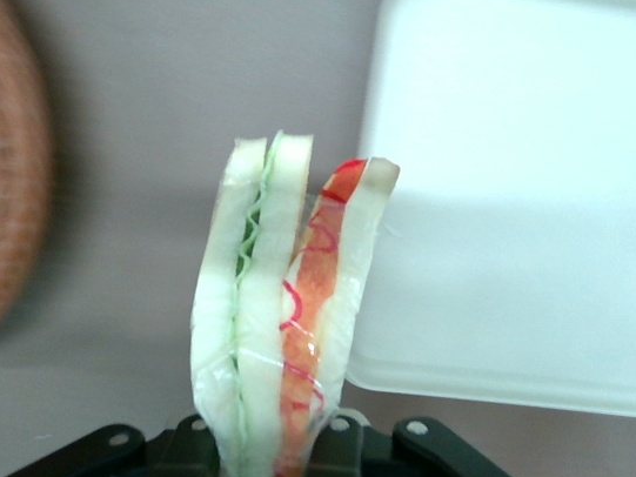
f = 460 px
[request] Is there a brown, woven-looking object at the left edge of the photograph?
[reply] Yes, there is.
[request] How far is the sandwich seen at (282, 308) from me, looking through this camera in centimetres?
[reply] Approximately 10.3 centimeters
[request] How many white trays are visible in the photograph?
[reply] One white tray.
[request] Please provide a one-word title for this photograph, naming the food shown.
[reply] Sandwich
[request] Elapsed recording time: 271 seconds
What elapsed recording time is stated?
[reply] The stated elapsed recording time is 271 seconds.
